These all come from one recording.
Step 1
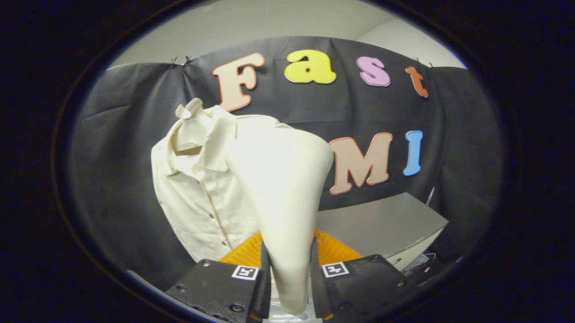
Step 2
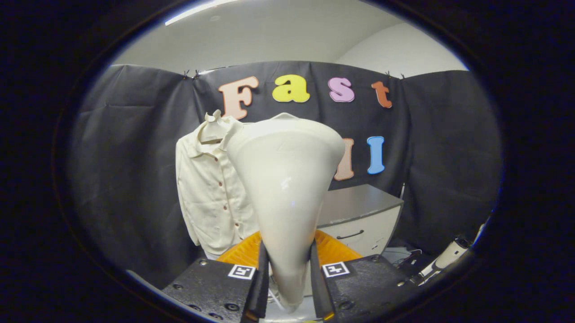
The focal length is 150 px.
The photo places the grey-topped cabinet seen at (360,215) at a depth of 46.0 centimetres.
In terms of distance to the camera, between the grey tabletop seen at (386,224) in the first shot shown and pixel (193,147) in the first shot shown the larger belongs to the grey tabletop seen at (386,224) in the first shot shown.
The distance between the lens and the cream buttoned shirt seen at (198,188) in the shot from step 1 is 27.8 centimetres.
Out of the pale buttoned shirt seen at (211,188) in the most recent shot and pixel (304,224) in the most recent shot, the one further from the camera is the pale buttoned shirt seen at (211,188) in the most recent shot.
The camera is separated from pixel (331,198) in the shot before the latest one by 66.8 centimetres.
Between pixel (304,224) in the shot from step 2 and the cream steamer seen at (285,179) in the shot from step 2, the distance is 4.0 centimetres.
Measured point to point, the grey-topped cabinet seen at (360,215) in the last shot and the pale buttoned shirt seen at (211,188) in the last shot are 54.9 centimetres apart.
